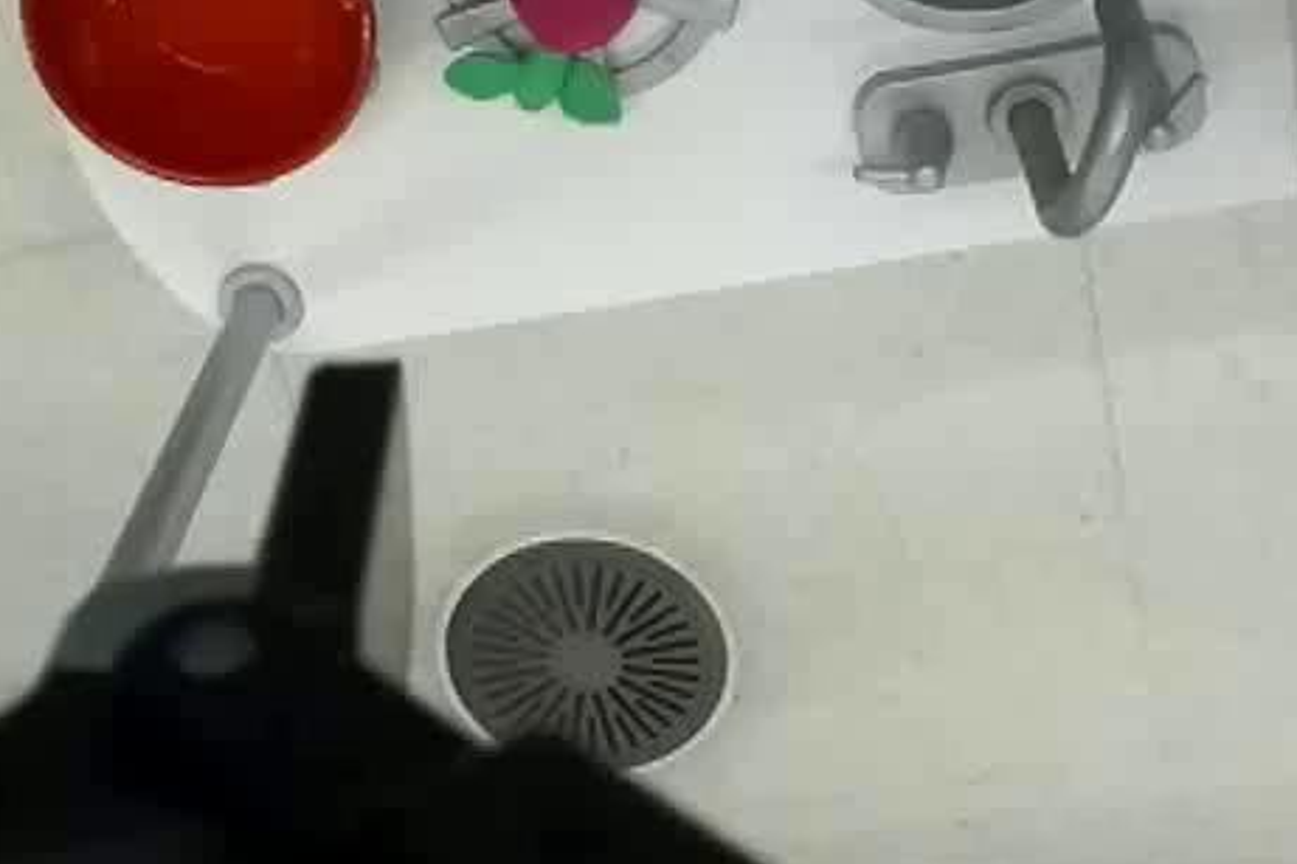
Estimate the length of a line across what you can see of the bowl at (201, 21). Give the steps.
True span ≈ 15.7 cm
Edges: (21, 16), (375, 16)
Span in the image = 375 - 21 = 354 px
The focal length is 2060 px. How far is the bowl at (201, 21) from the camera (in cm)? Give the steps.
Depth = focal length * true span / span in the image = 2060 * 15.7 / 354 = 91.4 cm
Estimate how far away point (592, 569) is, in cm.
158.5
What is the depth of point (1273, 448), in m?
1.489
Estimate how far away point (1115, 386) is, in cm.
147.9
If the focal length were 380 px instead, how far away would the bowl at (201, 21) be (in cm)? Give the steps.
Depth = focal length * true span / span in the image = 380 * 15.7 / 354 = 16.9 cm
